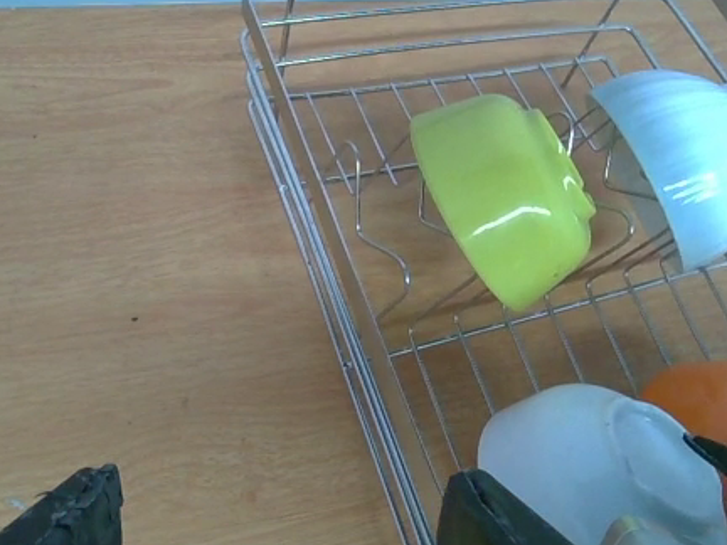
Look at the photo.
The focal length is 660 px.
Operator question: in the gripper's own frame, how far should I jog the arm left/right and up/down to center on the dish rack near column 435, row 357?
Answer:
8.6 cm right, then 13.6 cm down
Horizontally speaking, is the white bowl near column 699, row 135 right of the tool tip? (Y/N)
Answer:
Y
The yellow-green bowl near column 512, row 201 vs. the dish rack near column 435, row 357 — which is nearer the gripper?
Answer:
the yellow-green bowl
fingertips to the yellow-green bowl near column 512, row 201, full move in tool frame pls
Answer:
10.0 cm right, then 2.7 cm down, then 20.7 cm forward
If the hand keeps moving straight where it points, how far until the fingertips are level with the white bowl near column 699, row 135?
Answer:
25.6 cm
